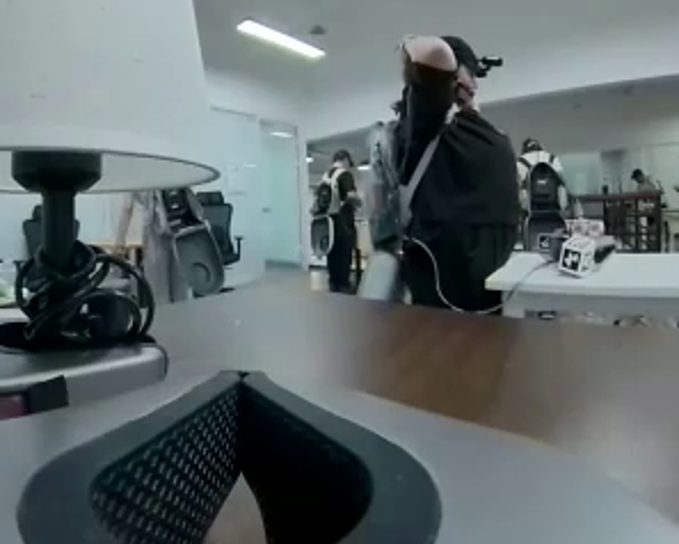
Range to the surface at 17,355? Give it in mm. The depth of the surface at 17,355 is 110 millimetres.
What's the difference between how far the surface at 232,170 is and how far the surface at 236,300 is from the camera? Give it in mm. With the surface at 236,300 set to zero depth, the surface at 232,170 sits at 3305 millimetres.
Could you estimate how far the surface at 476,378 is from the camera? Give it in mm. The camera's distance to the surface at 476,378 comes out to 451 millimetres.
Is it the surface at 94,371 or the surface at 220,355 that's farther from the camera? Of the surface at 94,371 and the surface at 220,355, the more remote from the camera is the surface at 220,355.
Quick one: depth of the surface at 442,168? Give it in mm. Relative to the camera, the surface at 442,168 sits at a depth of 1005 millimetres.
